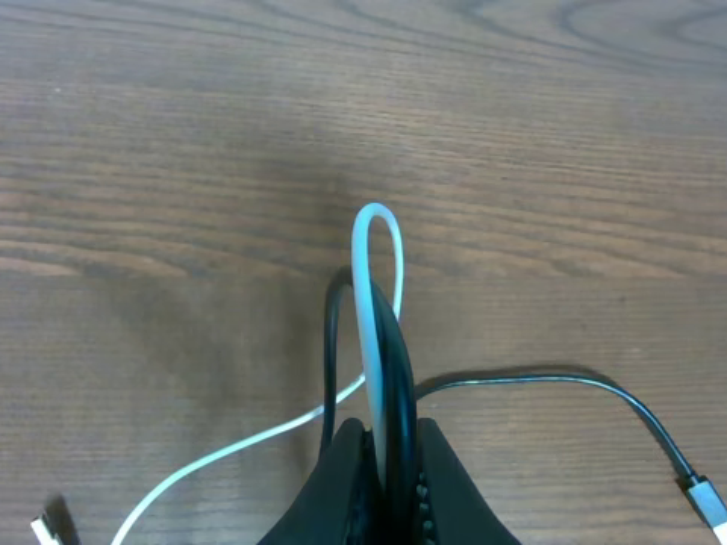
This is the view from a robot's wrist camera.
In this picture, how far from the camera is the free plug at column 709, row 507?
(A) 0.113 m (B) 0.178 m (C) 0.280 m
(C)
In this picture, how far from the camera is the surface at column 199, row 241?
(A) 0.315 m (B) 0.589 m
(A)
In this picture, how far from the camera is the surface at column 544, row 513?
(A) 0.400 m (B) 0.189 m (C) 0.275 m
(C)
